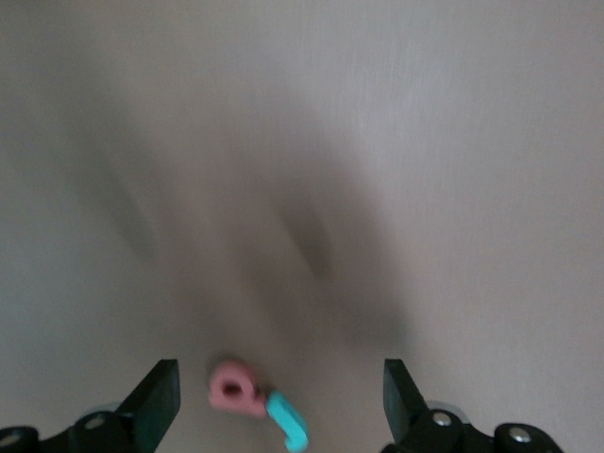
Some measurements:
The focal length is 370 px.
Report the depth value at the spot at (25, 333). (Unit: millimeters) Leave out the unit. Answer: 215
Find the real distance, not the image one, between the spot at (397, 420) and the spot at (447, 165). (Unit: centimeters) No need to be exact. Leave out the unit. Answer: 12
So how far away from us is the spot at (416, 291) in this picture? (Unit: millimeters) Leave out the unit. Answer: 192
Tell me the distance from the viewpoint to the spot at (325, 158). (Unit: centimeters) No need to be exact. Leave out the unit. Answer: 18
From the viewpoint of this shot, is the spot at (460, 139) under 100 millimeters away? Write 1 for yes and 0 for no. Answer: 0
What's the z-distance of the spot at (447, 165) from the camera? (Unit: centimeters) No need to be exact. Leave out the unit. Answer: 18
